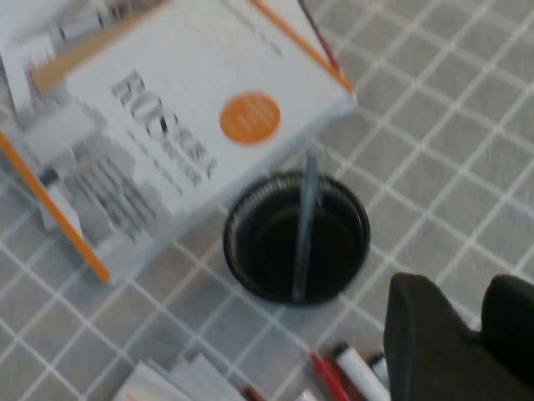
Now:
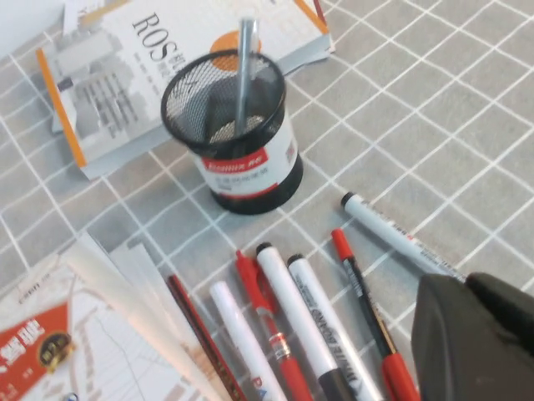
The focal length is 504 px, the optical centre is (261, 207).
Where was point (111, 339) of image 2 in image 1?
out of view
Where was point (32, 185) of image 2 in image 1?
[45, 298]
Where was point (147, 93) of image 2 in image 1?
[158, 181]
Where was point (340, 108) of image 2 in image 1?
[380, 171]
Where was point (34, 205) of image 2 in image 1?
[56, 326]
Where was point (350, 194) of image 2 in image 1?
hidden
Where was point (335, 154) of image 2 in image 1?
[386, 227]
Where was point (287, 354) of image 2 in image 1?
out of view
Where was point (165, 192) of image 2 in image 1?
[208, 290]
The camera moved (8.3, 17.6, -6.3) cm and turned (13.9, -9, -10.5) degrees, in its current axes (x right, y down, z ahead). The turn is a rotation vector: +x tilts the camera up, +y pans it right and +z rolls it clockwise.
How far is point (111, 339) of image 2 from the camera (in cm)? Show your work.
In image 1: out of view, so can't triangulate
Estimated depth ≈ 34.5 cm
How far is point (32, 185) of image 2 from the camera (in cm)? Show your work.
In image 1: (45, 298)
Lens distortion: small
Corrected for the turn = (45, 298) rotated by (-13.9, 9, 10.5) degrees = (99, 387)
Shift in y = 387 - 185 = 202 px
Pixels from centre = 387 - 207 = 180 px
Depth = (focal length * move down - pixels from centre * move ahead) / shift = (504 * 17.6 - 180 * (-6.3)) / 202 = (8870.4 - (-1134)) / 202 = 10004.4 / 202 = 49.5 cm
